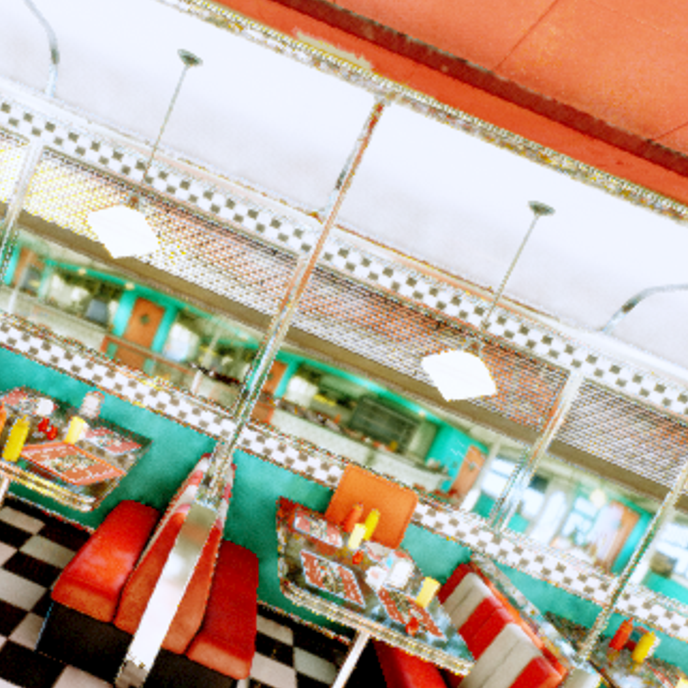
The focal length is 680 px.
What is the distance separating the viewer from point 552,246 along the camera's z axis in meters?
4.62

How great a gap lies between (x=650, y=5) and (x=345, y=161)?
7.93ft

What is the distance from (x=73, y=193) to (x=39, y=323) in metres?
0.94

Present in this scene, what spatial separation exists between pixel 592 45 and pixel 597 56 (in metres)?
0.06

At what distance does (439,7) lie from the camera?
2.64 metres

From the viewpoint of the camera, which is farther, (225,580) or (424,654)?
(225,580)

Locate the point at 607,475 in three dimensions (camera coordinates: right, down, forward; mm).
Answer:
(1768, 949, 5081)

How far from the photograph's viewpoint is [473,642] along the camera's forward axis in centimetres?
415

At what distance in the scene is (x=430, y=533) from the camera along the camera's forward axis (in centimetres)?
499

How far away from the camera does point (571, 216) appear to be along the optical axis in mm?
3938

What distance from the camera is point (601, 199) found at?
353 cm

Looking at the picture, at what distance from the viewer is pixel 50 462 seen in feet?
10.7

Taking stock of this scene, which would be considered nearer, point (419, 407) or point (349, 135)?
point (349, 135)

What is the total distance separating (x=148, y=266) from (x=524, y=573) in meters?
3.46

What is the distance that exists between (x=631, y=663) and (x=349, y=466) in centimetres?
222

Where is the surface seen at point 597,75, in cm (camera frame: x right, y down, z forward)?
(83, -89, 271)

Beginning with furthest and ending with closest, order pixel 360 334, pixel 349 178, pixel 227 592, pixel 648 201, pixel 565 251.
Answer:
1. pixel 360 334
2. pixel 565 251
3. pixel 227 592
4. pixel 349 178
5. pixel 648 201

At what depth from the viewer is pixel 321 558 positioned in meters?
3.82

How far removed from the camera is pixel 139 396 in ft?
15.5

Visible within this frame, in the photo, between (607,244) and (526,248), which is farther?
(526,248)

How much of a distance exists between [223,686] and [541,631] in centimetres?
174

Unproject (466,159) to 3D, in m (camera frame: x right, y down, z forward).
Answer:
(0.56, -0.87, 3.67)

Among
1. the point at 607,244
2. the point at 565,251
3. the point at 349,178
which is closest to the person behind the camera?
the point at 349,178
